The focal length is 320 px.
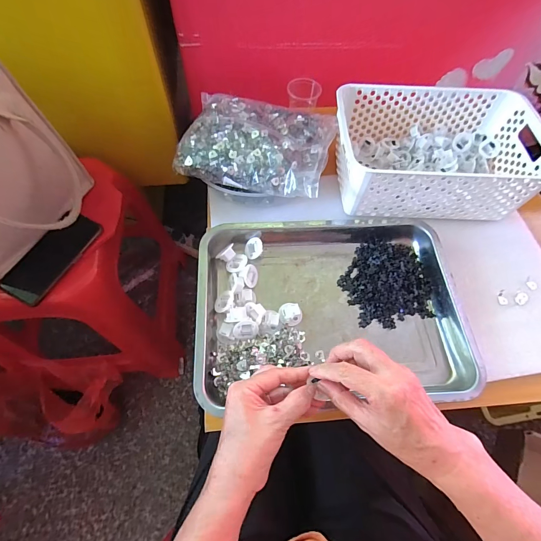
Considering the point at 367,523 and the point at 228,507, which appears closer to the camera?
the point at 228,507

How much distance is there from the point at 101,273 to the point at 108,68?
509 millimetres

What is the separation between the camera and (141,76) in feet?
2.55

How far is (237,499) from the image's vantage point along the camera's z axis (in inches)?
10.75

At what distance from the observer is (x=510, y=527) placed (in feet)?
0.86

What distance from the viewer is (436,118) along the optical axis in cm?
59.3

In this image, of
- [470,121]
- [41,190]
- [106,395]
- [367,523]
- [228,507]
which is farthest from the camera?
[106,395]

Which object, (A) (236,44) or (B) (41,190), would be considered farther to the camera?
(A) (236,44)

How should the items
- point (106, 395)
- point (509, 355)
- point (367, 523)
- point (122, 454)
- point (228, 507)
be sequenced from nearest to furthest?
point (228, 507) → point (367, 523) → point (509, 355) → point (106, 395) → point (122, 454)

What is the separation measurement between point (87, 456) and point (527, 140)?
1.27 m

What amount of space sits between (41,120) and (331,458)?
65.2 centimetres

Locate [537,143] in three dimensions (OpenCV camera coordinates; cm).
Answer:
(43.1, -20.5, 51.0)

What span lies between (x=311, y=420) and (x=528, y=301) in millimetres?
403

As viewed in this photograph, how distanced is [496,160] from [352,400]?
0.54m

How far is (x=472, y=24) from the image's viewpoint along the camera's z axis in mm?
582

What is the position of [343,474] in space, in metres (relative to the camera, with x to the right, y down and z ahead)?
(0.097, 0.270, 0.418)

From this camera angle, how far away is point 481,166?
23.21 inches

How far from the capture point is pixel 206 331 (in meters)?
0.42

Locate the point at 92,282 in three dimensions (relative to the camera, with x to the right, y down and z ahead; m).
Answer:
(-0.330, 0.022, 0.586)

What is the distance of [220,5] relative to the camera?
54.7 centimetres

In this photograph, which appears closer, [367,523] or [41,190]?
[367,523]

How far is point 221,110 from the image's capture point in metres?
0.53

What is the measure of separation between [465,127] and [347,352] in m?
0.54
